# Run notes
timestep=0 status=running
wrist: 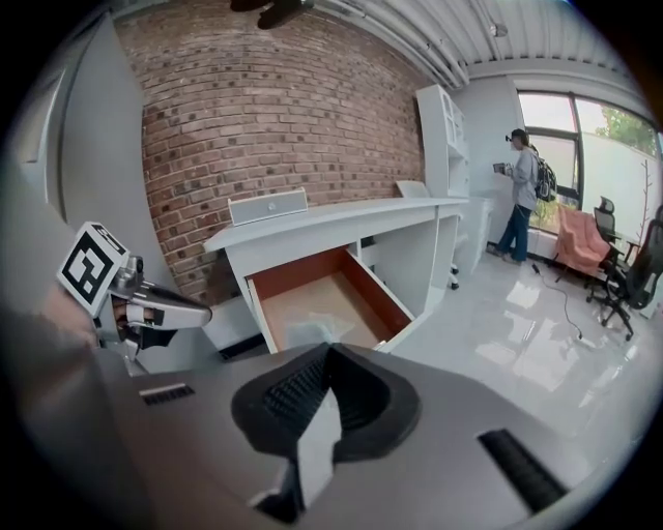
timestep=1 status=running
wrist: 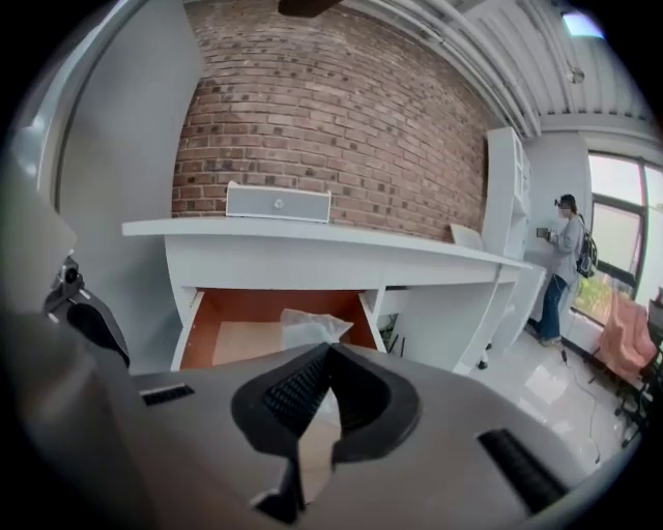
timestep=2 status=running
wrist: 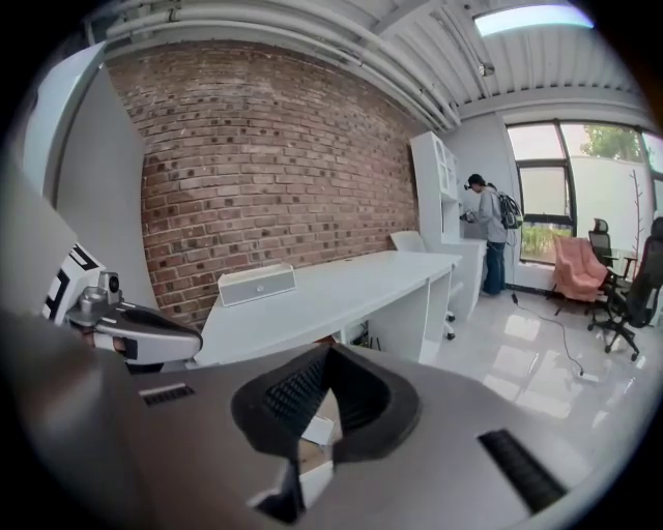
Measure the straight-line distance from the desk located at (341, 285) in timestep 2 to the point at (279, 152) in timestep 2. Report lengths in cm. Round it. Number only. 82
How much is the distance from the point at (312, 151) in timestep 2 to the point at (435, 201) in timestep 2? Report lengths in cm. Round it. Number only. 123
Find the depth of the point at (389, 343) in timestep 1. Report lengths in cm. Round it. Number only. 90
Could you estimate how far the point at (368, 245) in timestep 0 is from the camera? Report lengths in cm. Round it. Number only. 104
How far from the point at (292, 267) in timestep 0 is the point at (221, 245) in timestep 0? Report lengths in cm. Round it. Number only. 21
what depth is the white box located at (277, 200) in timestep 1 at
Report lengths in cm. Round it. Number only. 33
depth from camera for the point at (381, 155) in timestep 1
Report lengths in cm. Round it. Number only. 70
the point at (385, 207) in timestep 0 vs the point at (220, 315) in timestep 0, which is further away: point at (220, 315) in timestep 0
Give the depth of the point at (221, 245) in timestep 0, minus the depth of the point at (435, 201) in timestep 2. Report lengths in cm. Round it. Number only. -109
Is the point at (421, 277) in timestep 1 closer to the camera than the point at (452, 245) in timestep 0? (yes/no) yes
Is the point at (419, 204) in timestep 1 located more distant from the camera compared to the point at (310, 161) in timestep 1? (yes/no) yes
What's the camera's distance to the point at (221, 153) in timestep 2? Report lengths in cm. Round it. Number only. 58
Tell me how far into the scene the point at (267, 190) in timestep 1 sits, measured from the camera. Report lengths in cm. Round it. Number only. 31
